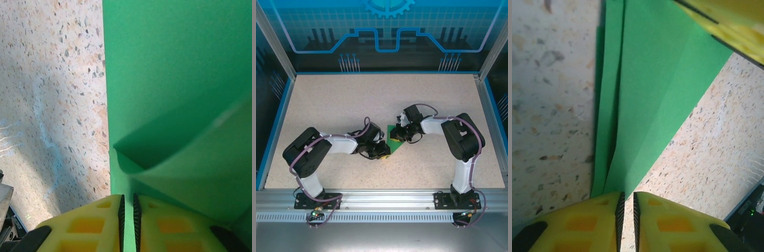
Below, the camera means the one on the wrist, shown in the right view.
Question: vertical offset, wrist-cam image, gripper line to the paper at (656, 78)
(1) up: 2.1 in (2) down: 2.1 in
Answer: 1

Question: How far in front of the tool tip does the paper at (656, 78) sit along the approach axis, ignoring sideways offset, in inches?
Answer: 0.4 in

Question: Relative to the gripper, is the paper at (656, 78) on the left?
(1) Yes (2) No
Answer: 2

